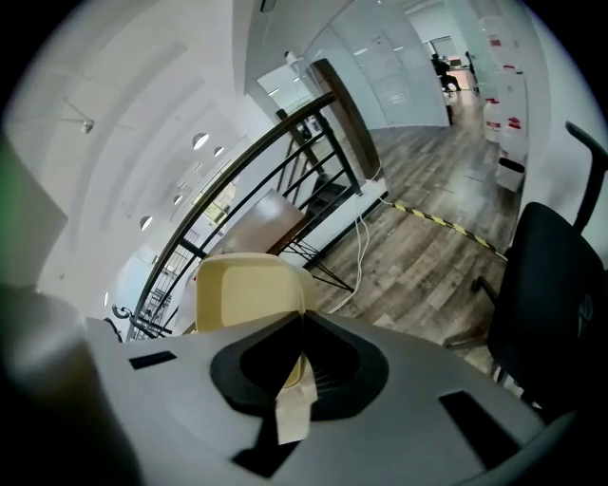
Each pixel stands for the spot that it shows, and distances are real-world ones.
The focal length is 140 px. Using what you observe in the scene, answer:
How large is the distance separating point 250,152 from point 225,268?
942mm

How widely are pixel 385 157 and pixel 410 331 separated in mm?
2048

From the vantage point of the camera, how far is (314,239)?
4.289 feet

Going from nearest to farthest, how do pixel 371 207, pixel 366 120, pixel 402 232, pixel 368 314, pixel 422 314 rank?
pixel 422 314 < pixel 368 314 < pixel 402 232 < pixel 371 207 < pixel 366 120

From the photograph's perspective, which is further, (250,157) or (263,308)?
(250,157)

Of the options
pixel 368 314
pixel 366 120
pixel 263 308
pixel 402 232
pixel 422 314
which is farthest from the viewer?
pixel 366 120

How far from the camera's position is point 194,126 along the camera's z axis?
10.878 ft

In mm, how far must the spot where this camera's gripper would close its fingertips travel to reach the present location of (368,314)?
872

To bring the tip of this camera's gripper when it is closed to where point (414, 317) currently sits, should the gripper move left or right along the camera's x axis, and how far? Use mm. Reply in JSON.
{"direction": "right", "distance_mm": 621}

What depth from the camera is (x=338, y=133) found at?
10.404 feet

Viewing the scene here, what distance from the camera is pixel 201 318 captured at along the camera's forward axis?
0.511ft

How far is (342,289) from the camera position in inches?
38.04

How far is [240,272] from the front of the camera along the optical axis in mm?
161

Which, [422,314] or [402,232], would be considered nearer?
[422,314]

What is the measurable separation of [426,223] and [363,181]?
0.752 m

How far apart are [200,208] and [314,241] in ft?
3.121

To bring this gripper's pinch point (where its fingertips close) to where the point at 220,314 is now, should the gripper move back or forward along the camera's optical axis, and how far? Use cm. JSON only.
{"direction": "forward", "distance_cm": 6.2}

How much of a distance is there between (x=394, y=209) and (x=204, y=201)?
148.2 centimetres

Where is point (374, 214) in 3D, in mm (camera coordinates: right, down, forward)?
(645, -255, 1191)

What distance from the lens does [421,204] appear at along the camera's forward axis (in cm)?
96.0

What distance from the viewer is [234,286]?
165 millimetres

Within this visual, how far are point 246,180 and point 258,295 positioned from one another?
247.1cm

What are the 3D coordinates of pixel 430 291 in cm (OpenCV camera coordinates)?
(72.8, 27.5, 63.2)

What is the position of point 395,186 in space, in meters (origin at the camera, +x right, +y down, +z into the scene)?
(0.929, -0.569, 1.232)

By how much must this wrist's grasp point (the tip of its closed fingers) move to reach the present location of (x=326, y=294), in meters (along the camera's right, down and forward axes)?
(0.181, 0.322, 0.904)

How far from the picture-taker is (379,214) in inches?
45.68

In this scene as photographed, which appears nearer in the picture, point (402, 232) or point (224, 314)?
point (224, 314)
